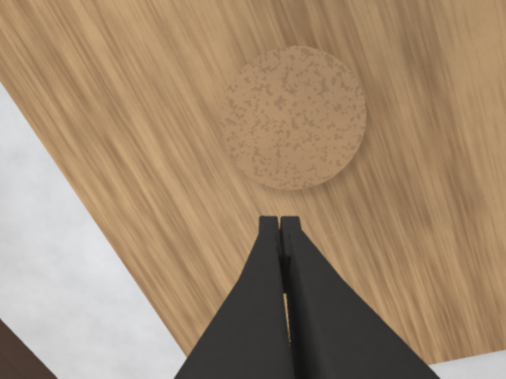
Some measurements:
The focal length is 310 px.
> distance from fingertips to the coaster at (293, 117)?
I estimate 0.100 metres.
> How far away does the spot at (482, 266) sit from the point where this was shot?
The depth is 0.209 metres.
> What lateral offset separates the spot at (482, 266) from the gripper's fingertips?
0.150 metres right or so.
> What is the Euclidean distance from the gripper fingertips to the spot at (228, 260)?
0.137 metres from the fingertips.
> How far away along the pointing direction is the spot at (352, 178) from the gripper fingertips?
0.090 metres in the pointing direction.
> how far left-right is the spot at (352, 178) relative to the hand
From here, 0.058 metres right.
